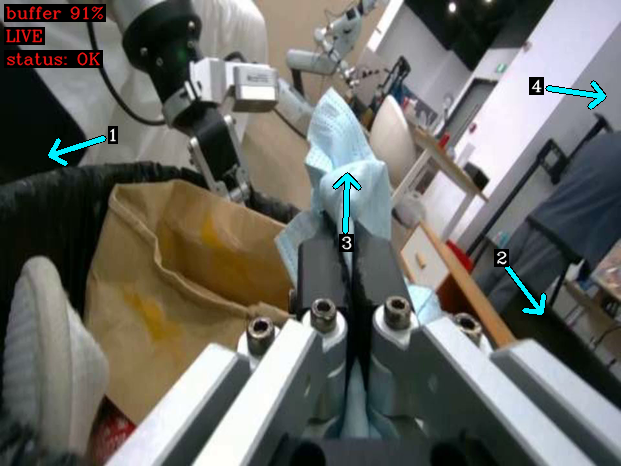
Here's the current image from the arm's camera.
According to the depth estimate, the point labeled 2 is 138.8 centimetres from the camera.
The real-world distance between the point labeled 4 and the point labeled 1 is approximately 439.1 centimetres.
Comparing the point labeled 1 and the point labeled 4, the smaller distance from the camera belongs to the point labeled 1.
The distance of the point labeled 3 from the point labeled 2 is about 163.5 centimetres.
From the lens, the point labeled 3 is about 13.1 centimetres away.
